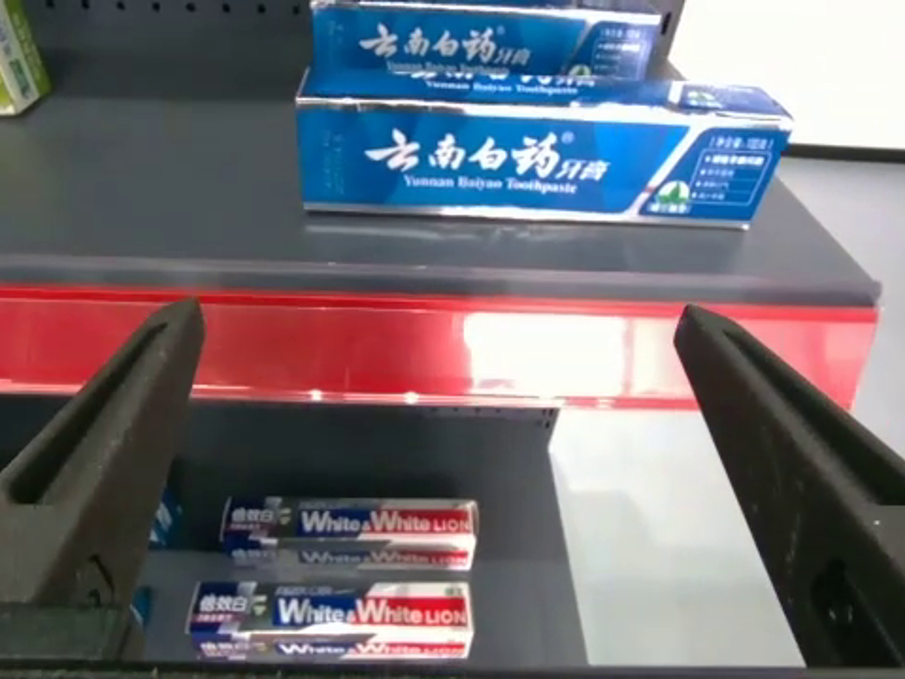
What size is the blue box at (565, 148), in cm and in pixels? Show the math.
Physical size ≈ 18.1 cm
Endpoints: (299, 140), (779, 156)
Size in pixels = √((779 − 299)² + (156 − 140)²) = 480 px
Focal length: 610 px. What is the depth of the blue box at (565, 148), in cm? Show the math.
Depth = focal length × physical size ÷ size in pixels = 610 × 18.1 ÷ 480 = 23.0 cm
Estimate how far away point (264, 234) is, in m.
0.234
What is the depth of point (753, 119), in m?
0.220
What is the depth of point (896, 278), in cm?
197.0
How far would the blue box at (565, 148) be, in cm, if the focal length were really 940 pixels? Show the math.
Depth = focal length × physical size ÷ size in pixels = 940 × 18.1 ÷ 480 = 35.4 cm
